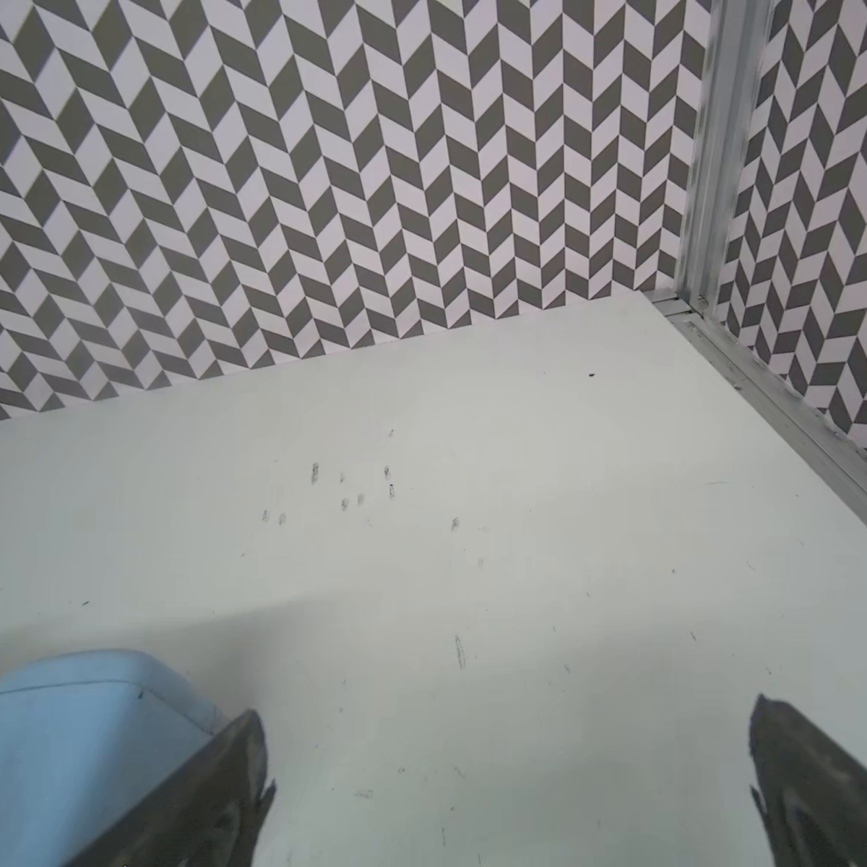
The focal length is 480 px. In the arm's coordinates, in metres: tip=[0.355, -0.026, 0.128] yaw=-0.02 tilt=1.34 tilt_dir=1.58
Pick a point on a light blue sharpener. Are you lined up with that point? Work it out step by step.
Light blue sharpener: at (65, 750)
Going straight down, the gripper lands: below the image
Gap right in the image ≈ -0.126 m
Gap up in the image ≈ 0.013 m
Image right, in the arm's axes = (cos(yaw), sin(yaw)) = (cos(-0.02), sin(-0.02)) = (1.000, -0.020)
Image up, in the arm's axes = (-sin(yaw), cos(yaw)) = (0.020, 1.000)
Move = gap right · image right + gap up · image up = -0.126 · (1.000, -0.020) + 0.013 · (0.020, 1.000) = (-0.126, 0.016) m
Goal = tip + move = (0.355, -0.026) + (-0.126, 0.016) = (0.229, -0.010) m
Distance to move = √((-0.126)² + 0.016²) = 0.127 m
Lined up (within 0.02 m)? 0.127 ≥ 0.02, so no
